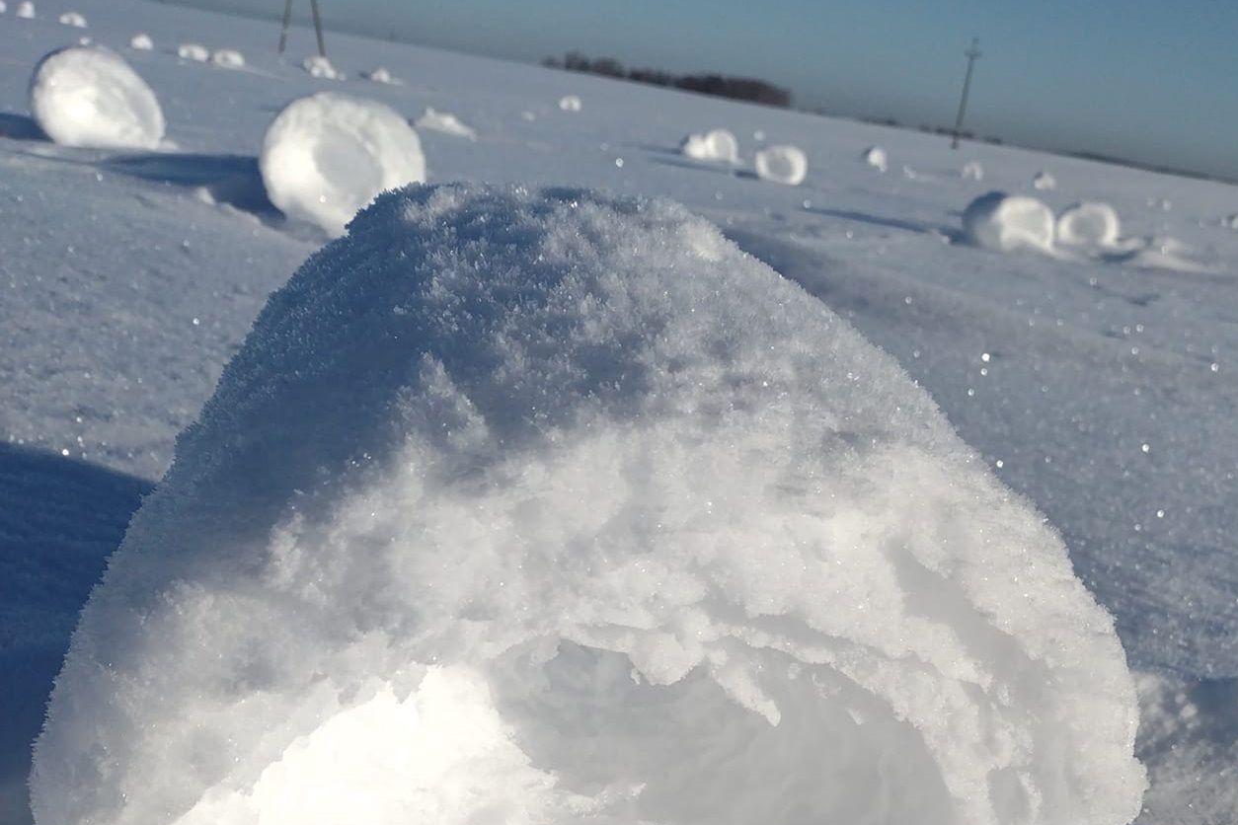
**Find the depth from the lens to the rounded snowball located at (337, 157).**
3.83 meters.

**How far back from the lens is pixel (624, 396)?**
1.65 meters.

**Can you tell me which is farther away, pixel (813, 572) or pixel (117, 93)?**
Pixel (117, 93).

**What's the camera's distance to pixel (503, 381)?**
1.66 meters.

